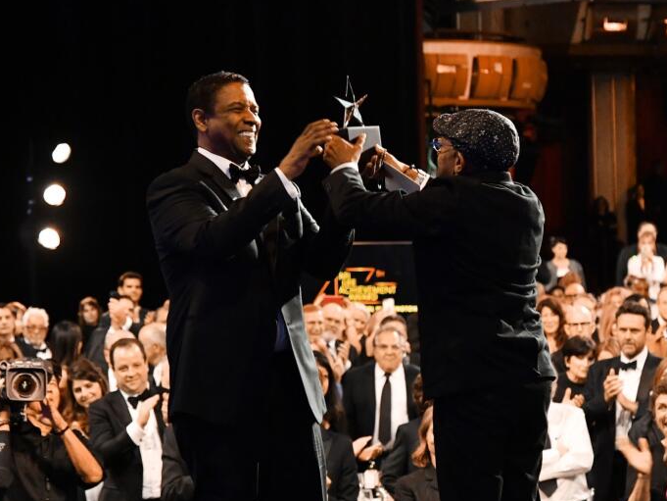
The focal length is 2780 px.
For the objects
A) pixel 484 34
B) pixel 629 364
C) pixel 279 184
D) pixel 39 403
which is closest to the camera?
pixel 279 184

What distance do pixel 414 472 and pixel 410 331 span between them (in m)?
8.45

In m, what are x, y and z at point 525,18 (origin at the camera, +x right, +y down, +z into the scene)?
(2.93, -3.54, 42.41)

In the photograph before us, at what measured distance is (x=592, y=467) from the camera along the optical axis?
14946 mm

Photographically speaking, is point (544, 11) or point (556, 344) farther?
point (544, 11)

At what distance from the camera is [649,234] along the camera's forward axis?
29.3 m

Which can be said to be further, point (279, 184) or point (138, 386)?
point (138, 386)

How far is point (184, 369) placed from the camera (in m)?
6.66

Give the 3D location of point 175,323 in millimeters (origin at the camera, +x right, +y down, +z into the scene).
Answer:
(-381, 175, 6724)

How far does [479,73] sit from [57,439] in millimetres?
22506

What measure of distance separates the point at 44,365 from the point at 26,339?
38.0 feet

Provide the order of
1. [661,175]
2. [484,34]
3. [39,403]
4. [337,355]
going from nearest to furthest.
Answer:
[39,403] → [337,355] → [484,34] → [661,175]

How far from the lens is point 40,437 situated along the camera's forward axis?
13.4 meters

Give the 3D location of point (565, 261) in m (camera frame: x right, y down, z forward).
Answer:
(2.54, 0.12, 30.41)

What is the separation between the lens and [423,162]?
2927cm

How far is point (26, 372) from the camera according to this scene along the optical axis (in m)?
10.2

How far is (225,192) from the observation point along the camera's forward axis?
274 inches

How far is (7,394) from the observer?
10.2m

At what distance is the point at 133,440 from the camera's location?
46.6 feet

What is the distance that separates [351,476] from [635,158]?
32455 mm

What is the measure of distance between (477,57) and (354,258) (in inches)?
407

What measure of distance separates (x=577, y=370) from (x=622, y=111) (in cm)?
2986

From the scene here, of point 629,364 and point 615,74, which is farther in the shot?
point 615,74
